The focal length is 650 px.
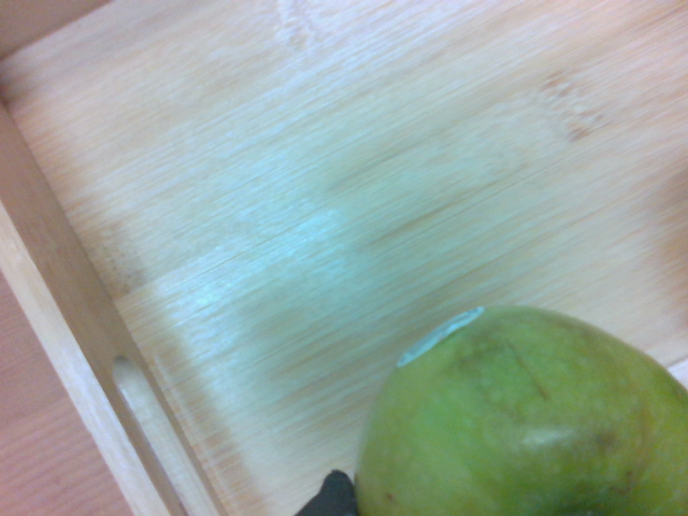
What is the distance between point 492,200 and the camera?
18.8cm

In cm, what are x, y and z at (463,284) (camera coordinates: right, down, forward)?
(3.4, 0.9, 18.8)

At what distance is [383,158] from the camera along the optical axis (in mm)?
188

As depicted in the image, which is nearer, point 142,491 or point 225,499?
point 142,491

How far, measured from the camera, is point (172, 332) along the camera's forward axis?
0.612ft

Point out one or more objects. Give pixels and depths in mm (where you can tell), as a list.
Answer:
- apple (527, 420)
- bare tray floor (323, 215): 187 mm

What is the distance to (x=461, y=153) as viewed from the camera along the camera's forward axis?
0.188 meters

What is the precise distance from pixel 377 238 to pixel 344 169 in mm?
22

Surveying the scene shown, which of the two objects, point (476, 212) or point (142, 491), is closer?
point (142, 491)

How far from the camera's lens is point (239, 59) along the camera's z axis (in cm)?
18.9

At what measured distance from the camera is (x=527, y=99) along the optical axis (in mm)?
189

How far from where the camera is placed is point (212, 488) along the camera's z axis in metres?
0.185

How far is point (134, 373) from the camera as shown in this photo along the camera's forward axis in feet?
0.585

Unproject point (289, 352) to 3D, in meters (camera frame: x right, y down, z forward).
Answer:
(-0.016, 0.029, 0.187)

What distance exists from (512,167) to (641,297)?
0.171 ft

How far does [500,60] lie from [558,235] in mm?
53

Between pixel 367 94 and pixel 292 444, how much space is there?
103 mm

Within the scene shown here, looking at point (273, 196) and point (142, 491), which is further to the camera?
point (273, 196)
